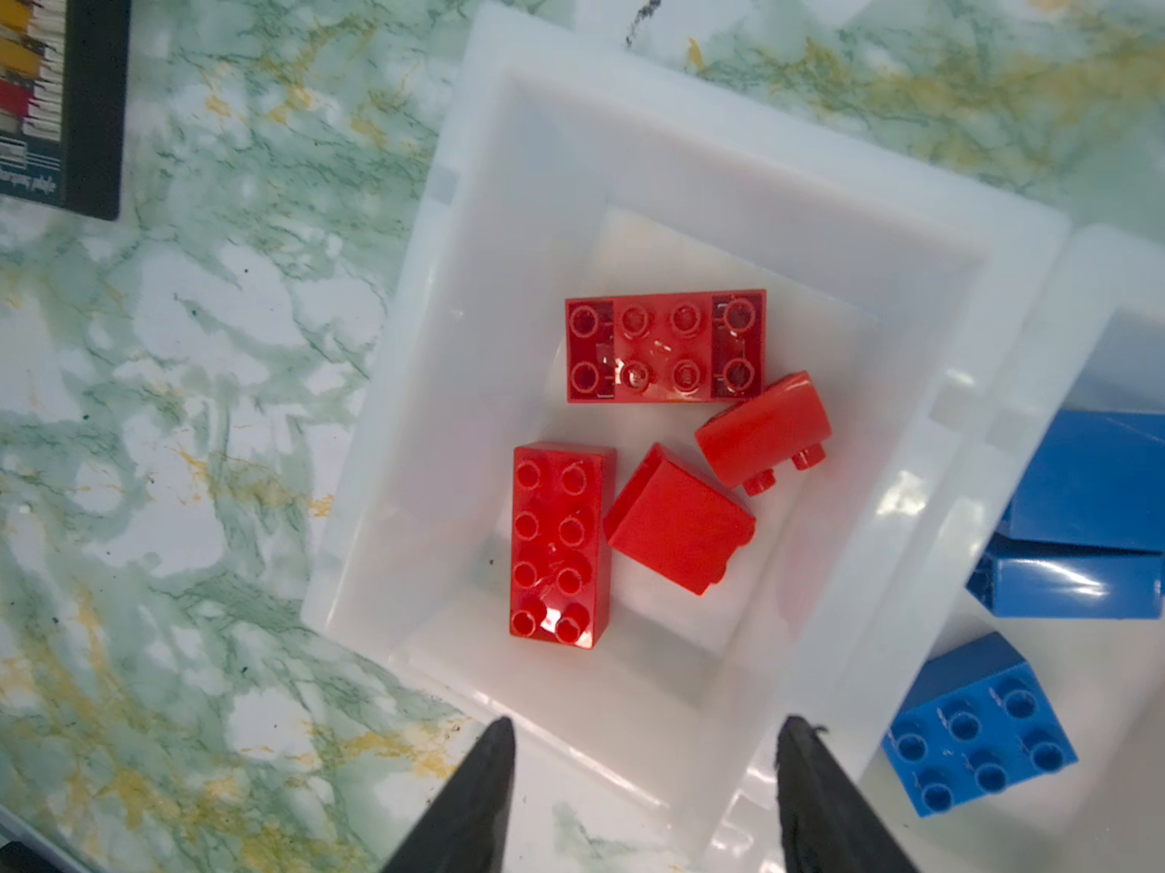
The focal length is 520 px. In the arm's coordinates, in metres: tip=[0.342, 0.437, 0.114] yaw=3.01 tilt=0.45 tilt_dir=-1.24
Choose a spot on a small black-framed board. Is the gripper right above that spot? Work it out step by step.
Small black-framed board: pixel (35, 105)
Where the gripper would land: (687, 595)
Gap right in the image ~ -0.262 m
Gap up in the image ~ 0.172 m
Image right, in the arm's axes = (cos(yaw), sin(yaw)) = (cos(3.01), sin(3.01)) = (-0.991, 0.131)
Image up, in the arm's axes = (-sin(yaw), cos(yaw)) = (-0.131, -0.991)
Move = gap right * image right + gap up * image up = -0.262 * (-0.991, 0.131) + 0.172 * (-0.131, -0.991) = (0.237, -0.205) m
Target = tip + move = (0.342, 0.437) + (0.237, -0.205) = (0.579, 0.232) m
Distance to move = sqrt(0.237**2 + (-0.205)**2) = 0.313 m
Lined up (within 0.02 m)? 0.313 >= 0.02, so no
